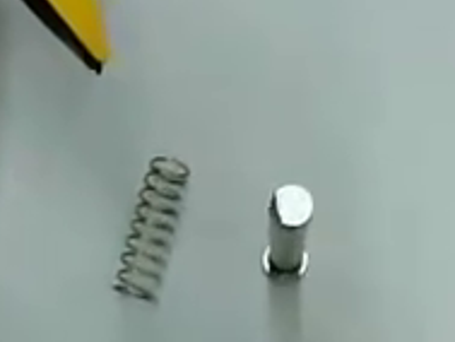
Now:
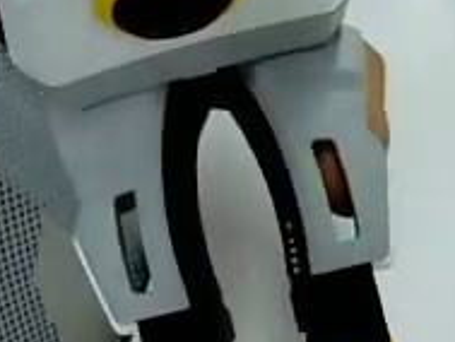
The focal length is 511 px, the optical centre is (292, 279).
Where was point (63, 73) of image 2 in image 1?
moved
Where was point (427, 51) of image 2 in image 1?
out of view
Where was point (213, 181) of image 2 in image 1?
out of view
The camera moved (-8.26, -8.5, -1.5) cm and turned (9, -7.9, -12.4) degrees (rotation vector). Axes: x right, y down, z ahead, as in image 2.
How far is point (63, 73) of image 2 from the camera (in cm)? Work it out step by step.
Same point in image 1: it moved, so can't triangulate
Depth ≈ 8.7 cm
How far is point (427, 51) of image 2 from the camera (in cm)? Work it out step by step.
Same point in image 1: out of view, so can't triangulate
Depth ≈ 31.0 cm
